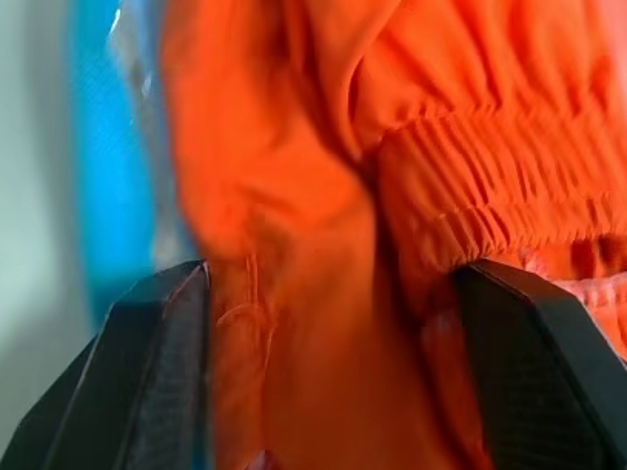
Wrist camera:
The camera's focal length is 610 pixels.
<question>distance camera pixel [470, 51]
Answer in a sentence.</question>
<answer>It's roughly 0.112 metres from the lens.</answer>
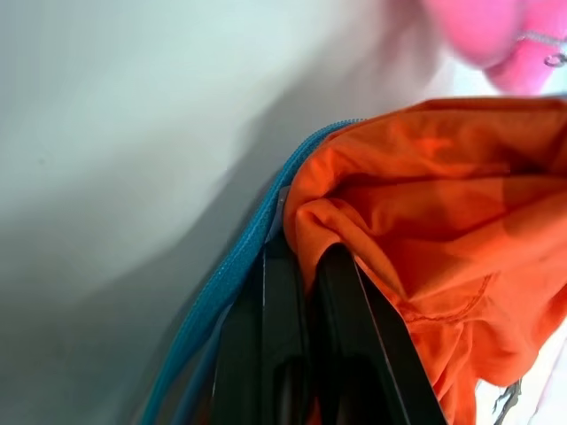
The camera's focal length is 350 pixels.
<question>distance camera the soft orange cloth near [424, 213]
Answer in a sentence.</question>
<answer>It's roughly 0.084 metres from the lens.</answer>
